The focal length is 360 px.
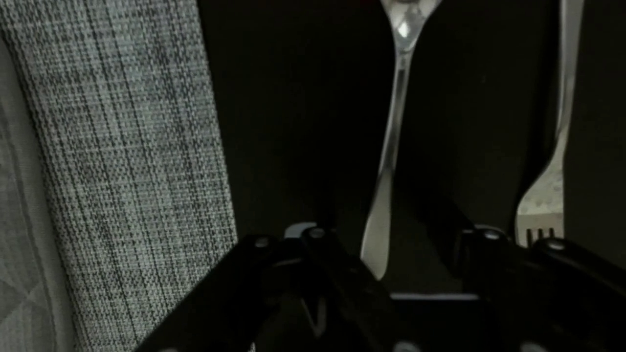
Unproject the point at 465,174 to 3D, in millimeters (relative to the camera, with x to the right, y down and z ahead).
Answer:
(71, -1, 169)

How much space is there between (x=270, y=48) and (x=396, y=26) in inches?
2.13

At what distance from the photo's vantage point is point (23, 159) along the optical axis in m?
0.164

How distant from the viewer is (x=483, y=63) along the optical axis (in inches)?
6.05

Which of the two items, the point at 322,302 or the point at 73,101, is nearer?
the point at 322,302

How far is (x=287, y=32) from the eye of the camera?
152mm

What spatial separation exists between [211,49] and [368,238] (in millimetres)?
115

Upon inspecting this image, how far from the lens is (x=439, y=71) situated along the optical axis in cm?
15.5

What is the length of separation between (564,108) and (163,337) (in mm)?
169

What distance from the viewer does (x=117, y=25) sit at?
0.151 m

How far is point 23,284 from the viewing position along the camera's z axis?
18.2cm

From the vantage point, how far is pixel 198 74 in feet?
0.517

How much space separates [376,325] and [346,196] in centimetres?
10.2

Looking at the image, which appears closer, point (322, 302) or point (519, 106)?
point (322, 302)

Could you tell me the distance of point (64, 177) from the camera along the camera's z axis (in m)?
0.174

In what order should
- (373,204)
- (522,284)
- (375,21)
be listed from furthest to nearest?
(373,204) → (375,21) → (522,284)

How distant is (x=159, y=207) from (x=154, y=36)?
0.080m

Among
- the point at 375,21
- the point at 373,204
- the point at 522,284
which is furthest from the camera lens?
the point at 373,204

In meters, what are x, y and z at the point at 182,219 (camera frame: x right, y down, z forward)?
(-0.067, 0.021, 0.180)

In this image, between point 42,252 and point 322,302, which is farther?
point 42,252

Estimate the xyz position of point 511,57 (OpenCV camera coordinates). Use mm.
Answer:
(84, -51, 152)

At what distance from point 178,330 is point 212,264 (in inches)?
4.29

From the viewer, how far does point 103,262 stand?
188 mm
